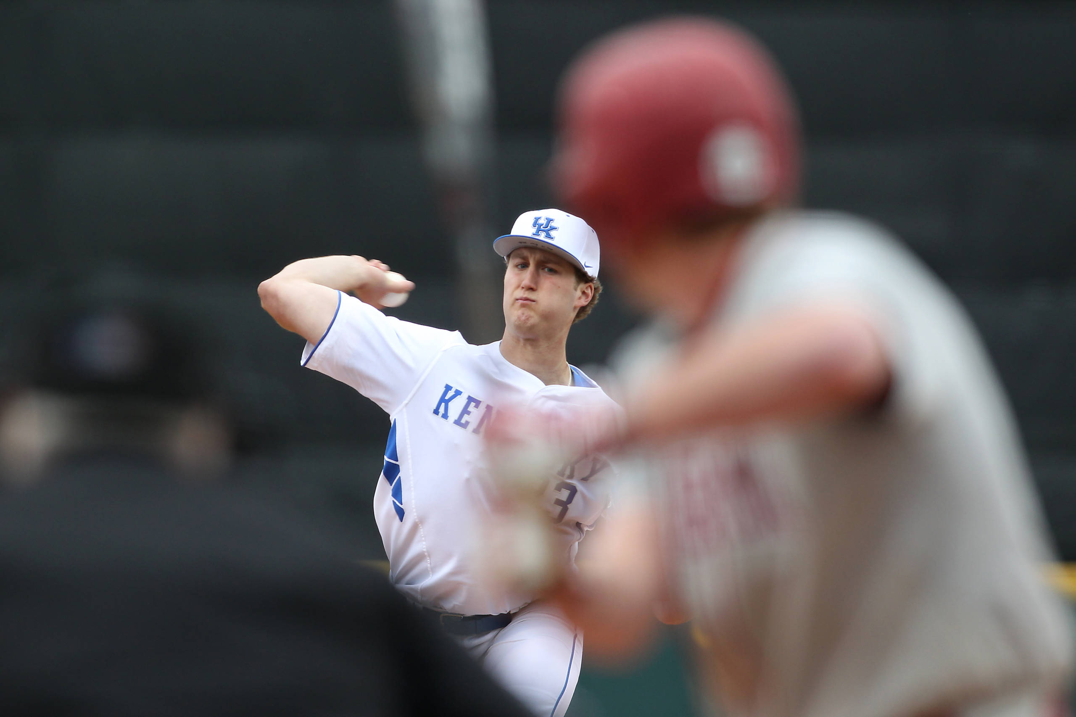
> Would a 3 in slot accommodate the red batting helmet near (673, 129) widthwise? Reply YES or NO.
NO
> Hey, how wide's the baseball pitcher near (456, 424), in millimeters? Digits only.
417
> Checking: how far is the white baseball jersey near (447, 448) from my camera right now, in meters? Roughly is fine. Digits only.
3.38
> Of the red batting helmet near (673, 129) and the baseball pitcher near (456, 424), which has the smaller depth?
red batting helmet
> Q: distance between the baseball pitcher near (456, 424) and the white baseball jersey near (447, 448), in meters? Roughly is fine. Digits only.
0.05
